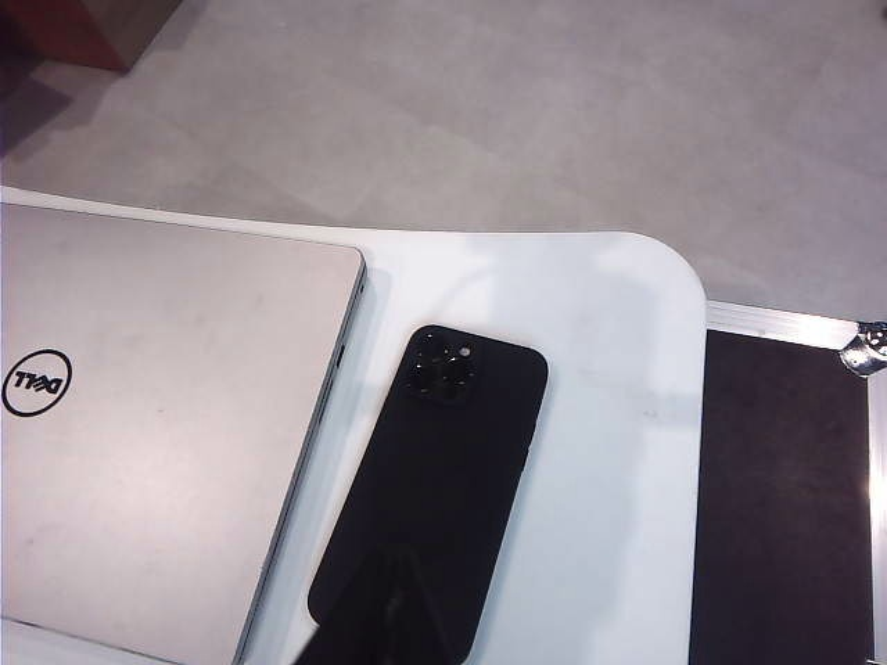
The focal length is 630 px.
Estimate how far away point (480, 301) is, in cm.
36.9
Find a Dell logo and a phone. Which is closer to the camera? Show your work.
Dell logo: at (38, 380), depth ≈ 35.3 cm
Phone: at (441, 464), depth ≈ 31.9 cm
Comparison: 31.9 < 35.3
Closer to the camera: phone
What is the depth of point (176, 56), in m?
1.533
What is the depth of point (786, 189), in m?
1.177
